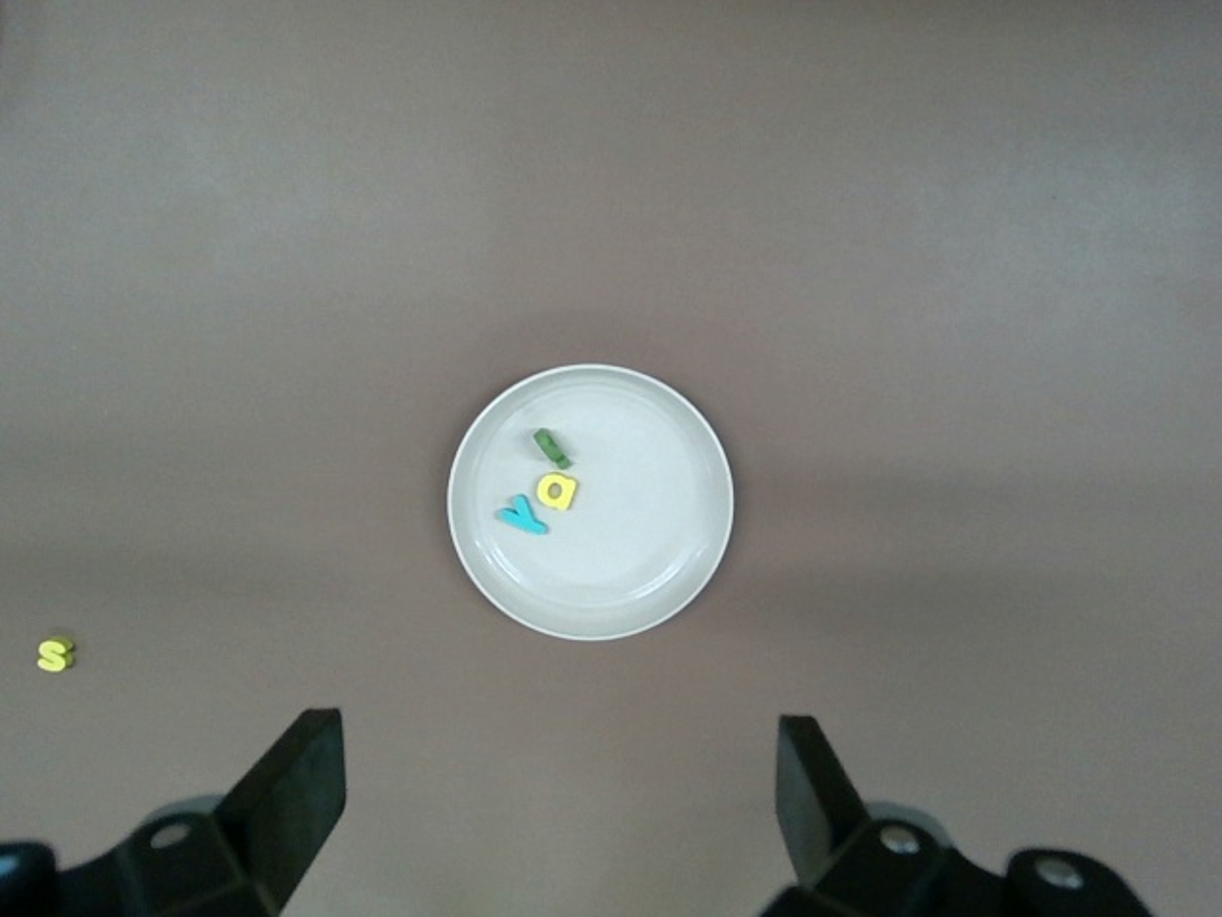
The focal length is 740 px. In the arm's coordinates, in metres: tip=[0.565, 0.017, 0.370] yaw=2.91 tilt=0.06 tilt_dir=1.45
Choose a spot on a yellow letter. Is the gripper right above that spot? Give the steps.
Yellow letter: pixel (558, 491)
Spot straight below the gripper: (591, 455)
Error right in the picture ≈ -0.025 m
Error up in the picture ≈ -0.026 m
Picture right, in the arm's axes = (cos(yaw), sin(yaw)) = (cos(2.91), sin(2.91)) = (-0.973, 0.230)
Picture up, in the arm's axes = (-sin(yaw), cos(yaw)) = (-0.230, -0.973)
Move = error right * picture right + error up * picture up = -0.025 * (-0.973, 0.230) + (-0.026) * (-0.230, -0.973) = (0.030, 0.020) m
Target = tip + move = (0.565, 0.017) + (0.030, 0.020) = (0.595, 0.037) m
Distance to move = sqrt(0.030^2 + 0.020^2) = 0.036 m
Lined up (within 0.02 m)? 0.036 >= 0.02, so no
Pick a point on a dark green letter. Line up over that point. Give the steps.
Dark green letter: pixel (550, 449)
Spot straight below the gripper: (591, 455)
Error right in the picture ≈ -0.028 m
Error up in the picture ≈ 0.006 m
Picture right, in the arm's axes = (cos(yaw), sin(yaw)) = (cos(2.91), sin(2.91)) = (-0.973, 0.230)
Picture up, in the arm's axes = (-sin(yaw), cos(yaw)) = (-0.230, -0.973)
Move = error right * picture right + error up * picture up = -0.028 * (-0.973, 0.230) + 0.006 * (-0.230, -0.973) = (0.026, -0.012) m
Target = tip + move = (0.565, 0.017) + (0.026, -0.012) = (0.591, 0.005) m
Distance to move = sqrt(0.026^2 + (-0.012)^2) = 0.029 m
Already lined up (within 0.02 m)? 0.029 >= 0.02, so no
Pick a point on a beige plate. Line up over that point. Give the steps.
Beige plate: pixel (659, 554)
Spot straight below the gripper: (591, 455)
Error right in the picture ≈ 0.048 m
Error up in the picture ≈ -0.075 m
Picture right, in the arm's axes = (cos(yaw), sin(yaw)) = (cos(2.91), sin(2.91)) = (-0.973, 0.230)
Picture up, in the arm's axes = (-sin(yaw), cos(yaw)) = (-0.230, -0.973)
Move = error right * picture right + error up * picture up = 0.048 * (-0.973, 0.230) + (-0.075) * (-0.230, -0.973) = (-0.029, 0.084) m
Target = tip + move = (0.565, 0.017) + (-0.029, 0.084) = (0.536, 0.101) m
Distance to move = sqrt((-0.029)^2 + 0.084^2) = 0.089 m
Already lined up (within 0.02 m)? 0.089 >= 0.02, so no
